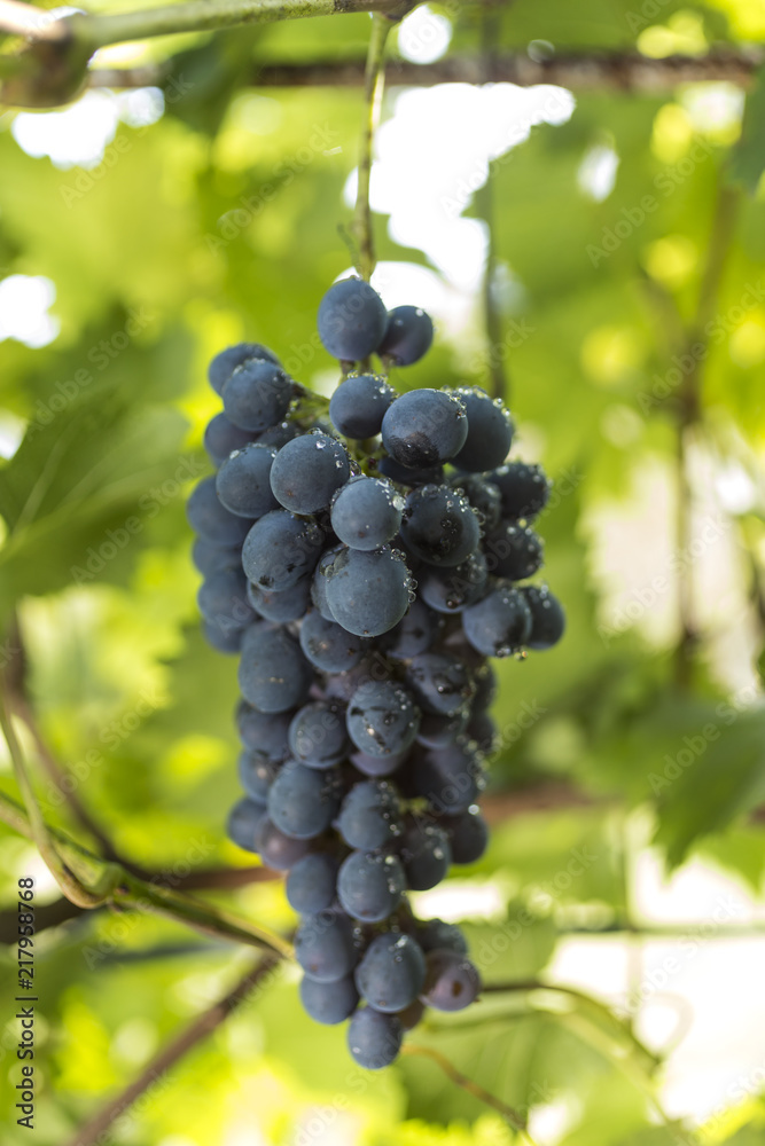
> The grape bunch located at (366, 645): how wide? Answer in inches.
about 3 in
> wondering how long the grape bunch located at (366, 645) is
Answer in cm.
about 18 cm
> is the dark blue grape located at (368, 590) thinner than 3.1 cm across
yes
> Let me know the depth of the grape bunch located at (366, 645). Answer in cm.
about 28 cm
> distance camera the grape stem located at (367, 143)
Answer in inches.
about 10 in
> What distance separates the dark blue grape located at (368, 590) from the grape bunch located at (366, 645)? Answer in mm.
about 36 mm
